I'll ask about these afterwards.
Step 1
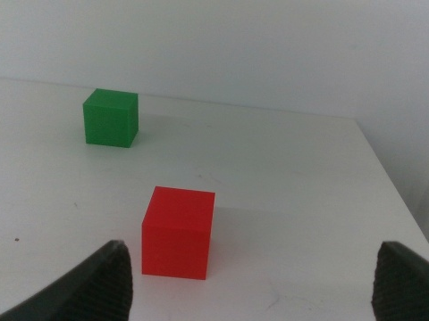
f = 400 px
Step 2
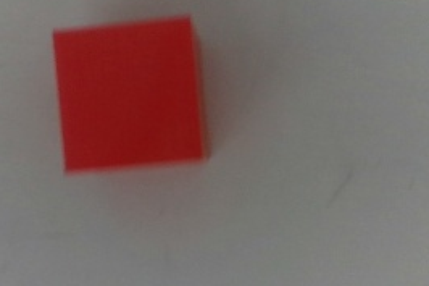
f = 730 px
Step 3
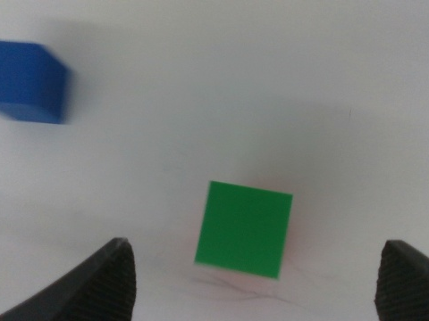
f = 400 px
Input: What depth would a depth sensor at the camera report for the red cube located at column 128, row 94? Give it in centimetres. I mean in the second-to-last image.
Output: 23.7 cm
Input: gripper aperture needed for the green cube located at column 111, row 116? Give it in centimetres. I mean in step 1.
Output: 6.2 cm
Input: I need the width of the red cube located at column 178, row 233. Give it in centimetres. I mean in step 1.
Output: 5.1 cm
